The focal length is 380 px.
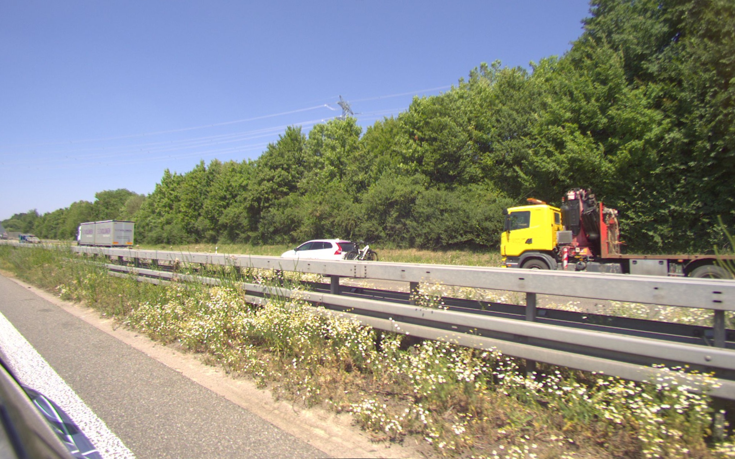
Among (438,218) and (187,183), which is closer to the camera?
(438,218)

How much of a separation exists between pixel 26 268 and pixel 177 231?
48.7 m

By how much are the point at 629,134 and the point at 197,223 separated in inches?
2098

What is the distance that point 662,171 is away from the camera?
19244mm

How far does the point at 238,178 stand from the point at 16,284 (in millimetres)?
38503

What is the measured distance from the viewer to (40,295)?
33.8 ft

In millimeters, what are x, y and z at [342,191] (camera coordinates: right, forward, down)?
(-2016, 39648, -3667)

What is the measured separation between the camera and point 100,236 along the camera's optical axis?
5392 centimetres

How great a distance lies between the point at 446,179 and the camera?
3108 centimetres

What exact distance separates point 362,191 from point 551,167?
19394mm

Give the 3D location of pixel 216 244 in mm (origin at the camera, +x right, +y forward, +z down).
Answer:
(-20539, 53802, 2270)

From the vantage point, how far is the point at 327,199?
123 feet

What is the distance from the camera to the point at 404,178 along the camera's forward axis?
3224 cm

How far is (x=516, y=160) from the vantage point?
3077 centimetres

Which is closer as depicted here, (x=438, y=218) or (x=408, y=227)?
(x=438, y=218)

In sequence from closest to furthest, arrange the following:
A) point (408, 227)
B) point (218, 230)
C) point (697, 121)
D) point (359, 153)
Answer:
point (697, 121) → point (408, 227) → point (359, 153) → point (218, 230)

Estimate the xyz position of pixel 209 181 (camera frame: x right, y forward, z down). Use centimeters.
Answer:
(-2413, 6038, -718)

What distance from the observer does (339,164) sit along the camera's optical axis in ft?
147

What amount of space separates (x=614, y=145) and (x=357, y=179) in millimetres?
21857

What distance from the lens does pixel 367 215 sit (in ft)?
113

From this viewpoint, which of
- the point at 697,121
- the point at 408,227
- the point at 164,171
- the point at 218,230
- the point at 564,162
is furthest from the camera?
the point at 164,171

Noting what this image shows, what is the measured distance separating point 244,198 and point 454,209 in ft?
89.8

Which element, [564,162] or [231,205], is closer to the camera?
[564,162]
